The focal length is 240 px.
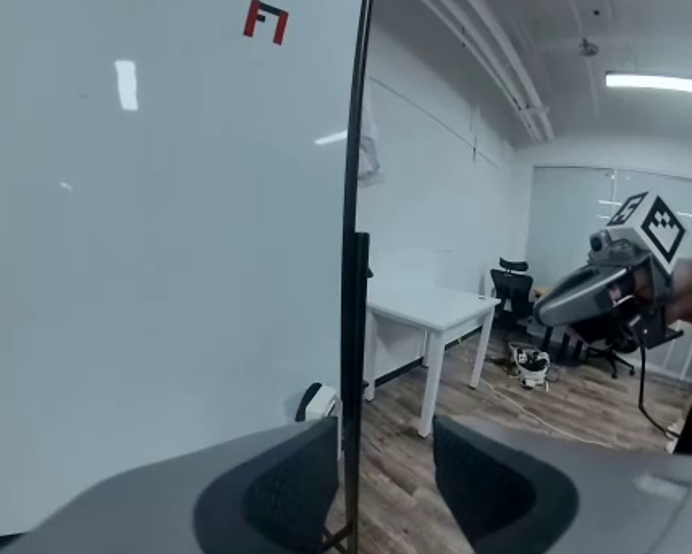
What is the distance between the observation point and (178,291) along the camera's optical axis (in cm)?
21.9

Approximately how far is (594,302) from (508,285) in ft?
9.54

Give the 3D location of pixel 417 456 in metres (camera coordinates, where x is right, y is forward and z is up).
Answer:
(0.387, 1.130, -1.018)

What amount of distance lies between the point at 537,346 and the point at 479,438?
339.7 centimetres

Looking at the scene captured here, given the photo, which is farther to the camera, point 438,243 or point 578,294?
point 438,243

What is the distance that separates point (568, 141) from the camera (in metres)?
2.34

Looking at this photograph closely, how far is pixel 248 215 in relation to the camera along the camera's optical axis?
253 millimetres

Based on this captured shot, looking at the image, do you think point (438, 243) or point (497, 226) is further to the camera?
point (497, 226)

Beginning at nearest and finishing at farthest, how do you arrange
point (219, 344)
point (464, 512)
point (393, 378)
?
point (464, 512), point (219, 344), point (393, 378)

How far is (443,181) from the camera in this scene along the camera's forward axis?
196.6cm

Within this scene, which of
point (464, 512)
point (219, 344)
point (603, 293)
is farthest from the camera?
point (219, 344)

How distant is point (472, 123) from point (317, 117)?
8.828 feet

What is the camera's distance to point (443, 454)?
0.08 meters

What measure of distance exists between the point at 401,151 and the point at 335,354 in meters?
1.69

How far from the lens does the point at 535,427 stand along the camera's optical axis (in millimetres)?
1210

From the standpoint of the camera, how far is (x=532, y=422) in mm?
1261

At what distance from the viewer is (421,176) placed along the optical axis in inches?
70.45

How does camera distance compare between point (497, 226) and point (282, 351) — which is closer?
point (282, 351)

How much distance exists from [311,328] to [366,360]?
1.44 meters

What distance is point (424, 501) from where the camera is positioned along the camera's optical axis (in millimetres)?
844

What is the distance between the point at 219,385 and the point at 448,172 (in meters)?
2.29

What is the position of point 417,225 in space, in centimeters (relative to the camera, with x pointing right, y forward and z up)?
(55.5, 184.4, 41.3)

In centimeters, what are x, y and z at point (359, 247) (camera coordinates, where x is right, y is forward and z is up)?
(1.9, 34.5, 4.1)
